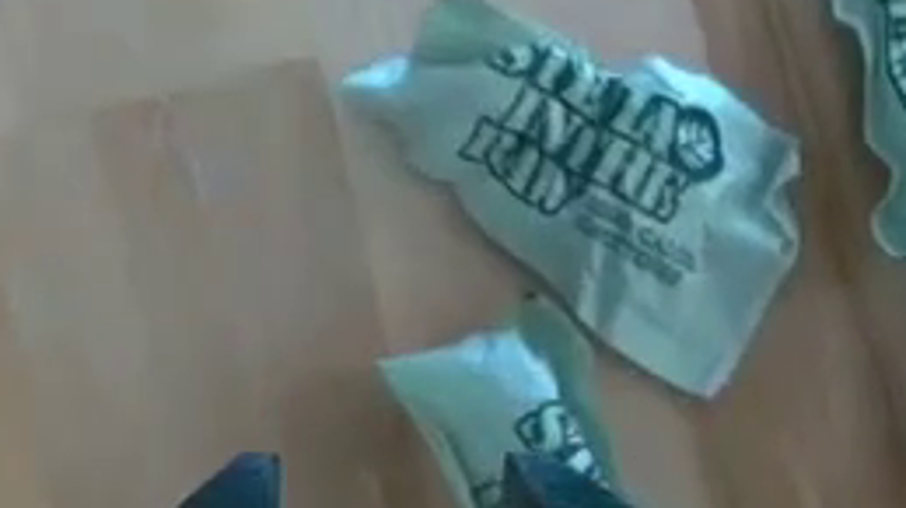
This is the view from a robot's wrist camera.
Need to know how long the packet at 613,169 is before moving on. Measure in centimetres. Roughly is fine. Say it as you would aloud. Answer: five centimetres
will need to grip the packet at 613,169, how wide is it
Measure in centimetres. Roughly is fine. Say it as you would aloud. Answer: three centimetres
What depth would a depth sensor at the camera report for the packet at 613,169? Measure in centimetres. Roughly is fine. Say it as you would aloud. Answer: thirteen centimetres
